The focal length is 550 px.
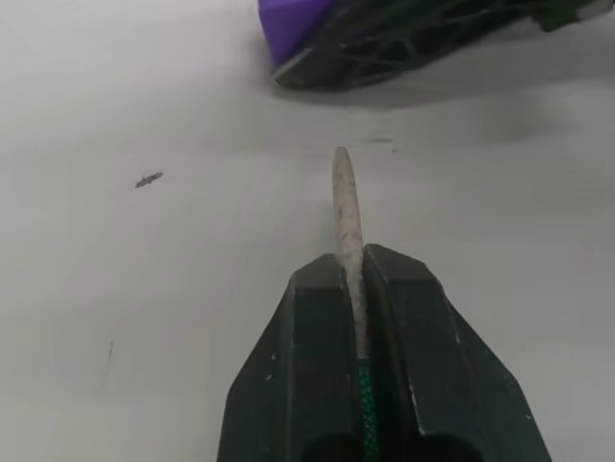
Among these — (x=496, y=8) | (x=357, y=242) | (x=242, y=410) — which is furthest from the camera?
(x=496, y=8)

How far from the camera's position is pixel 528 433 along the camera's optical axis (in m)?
0.06

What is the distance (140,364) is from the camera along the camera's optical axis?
0.382ft

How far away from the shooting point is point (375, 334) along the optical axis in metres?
0.08

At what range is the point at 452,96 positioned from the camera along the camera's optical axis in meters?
0.15

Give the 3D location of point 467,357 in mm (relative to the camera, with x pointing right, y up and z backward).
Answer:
(19, -15, -66)

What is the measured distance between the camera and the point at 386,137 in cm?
14.5

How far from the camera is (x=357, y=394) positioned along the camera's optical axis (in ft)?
0.20

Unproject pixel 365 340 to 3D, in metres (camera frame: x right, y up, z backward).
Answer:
(0.008, -0.016, -0.079)

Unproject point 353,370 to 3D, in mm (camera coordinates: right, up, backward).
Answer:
(5, -16, -64)

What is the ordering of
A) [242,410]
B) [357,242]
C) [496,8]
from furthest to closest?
[496,8]
[357,242]
[242,410]

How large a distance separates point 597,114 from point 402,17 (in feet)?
0.20

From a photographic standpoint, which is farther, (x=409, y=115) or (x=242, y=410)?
(x=409, y=115)

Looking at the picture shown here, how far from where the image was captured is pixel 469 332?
71mm

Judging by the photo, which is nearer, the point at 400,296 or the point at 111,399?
the point at 400,296

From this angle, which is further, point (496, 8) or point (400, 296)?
point (496, 8)

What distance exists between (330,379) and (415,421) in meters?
0.01

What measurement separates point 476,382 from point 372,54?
0.10 metres

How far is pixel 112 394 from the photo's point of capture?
0.11 m

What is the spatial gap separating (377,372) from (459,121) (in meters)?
0.09

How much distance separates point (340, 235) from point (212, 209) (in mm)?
44

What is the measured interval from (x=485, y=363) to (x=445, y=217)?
0.07 meters

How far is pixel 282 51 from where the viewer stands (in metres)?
0.15
